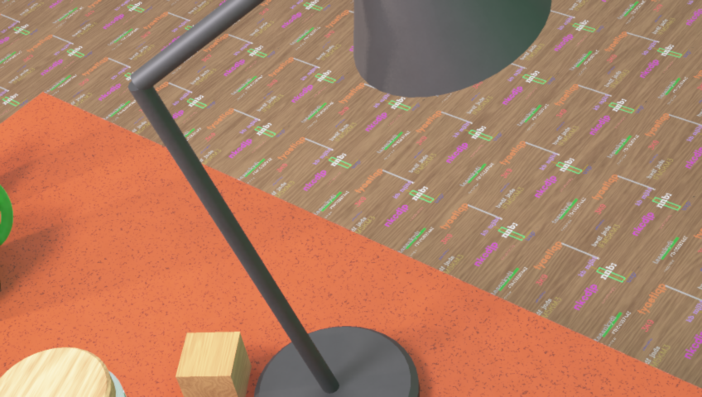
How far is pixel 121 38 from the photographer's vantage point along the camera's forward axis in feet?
8.705

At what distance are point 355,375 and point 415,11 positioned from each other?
1.058ft

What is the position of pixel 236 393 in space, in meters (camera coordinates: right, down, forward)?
(-0.080, 0.136, 0.829)

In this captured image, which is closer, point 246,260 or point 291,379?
point 246,260

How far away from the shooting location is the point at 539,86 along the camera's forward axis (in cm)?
230.7

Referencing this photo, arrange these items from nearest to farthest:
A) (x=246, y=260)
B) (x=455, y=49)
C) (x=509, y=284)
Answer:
1. (x=455, y=49)
2. (x=246, y=260)
3. (x=509, y=284)

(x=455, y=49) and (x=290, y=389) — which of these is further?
(x=290, y=389)

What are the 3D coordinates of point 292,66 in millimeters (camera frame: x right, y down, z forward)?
(-122, -276, 2477)

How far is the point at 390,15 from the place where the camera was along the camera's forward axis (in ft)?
1.961

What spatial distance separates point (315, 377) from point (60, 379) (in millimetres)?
180

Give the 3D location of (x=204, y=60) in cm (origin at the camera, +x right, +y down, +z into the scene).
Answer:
(-31.3, -29.5, 254.1)

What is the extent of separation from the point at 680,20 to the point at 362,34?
1.906 meters

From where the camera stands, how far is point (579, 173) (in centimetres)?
211.3

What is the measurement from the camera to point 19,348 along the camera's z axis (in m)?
0.920

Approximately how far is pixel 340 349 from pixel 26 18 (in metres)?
2.138

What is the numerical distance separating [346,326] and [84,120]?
0.396 meters

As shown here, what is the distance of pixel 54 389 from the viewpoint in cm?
70.4

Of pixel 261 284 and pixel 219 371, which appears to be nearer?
pixel 261 284

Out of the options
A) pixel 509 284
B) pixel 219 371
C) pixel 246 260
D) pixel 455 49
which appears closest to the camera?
pixel 455 49

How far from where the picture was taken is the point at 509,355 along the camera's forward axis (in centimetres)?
84.2

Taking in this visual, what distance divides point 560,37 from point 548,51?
0.051 m

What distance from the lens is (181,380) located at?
2.707 feet

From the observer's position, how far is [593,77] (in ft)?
7.551
